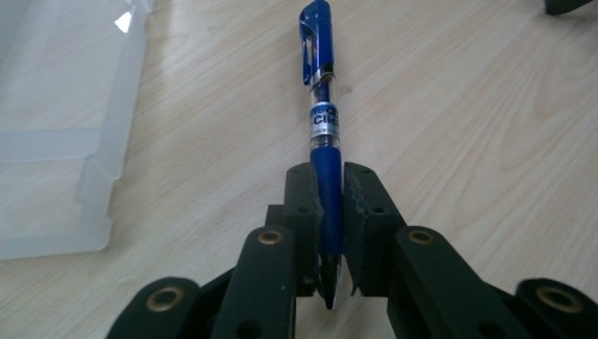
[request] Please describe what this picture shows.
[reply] The picture shows a black gripper with its jaws around a blue pen on a light wood-grain surface, with part of a translucent plastic container on the left.
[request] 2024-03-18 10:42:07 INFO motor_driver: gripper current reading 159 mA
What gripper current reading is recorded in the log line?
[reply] The recorded gripper current reading is 159 mA.
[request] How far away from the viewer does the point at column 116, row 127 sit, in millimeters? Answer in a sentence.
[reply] It's roughly 135 mm from the lens.
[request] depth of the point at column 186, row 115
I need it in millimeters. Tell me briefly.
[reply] 145 mm or so.
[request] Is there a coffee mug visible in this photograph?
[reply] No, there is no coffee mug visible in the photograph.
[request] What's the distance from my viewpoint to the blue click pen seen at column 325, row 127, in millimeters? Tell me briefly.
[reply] Roughly 113 mm from the viewpoint.
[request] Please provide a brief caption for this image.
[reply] Robotic gripper around a pen on a table
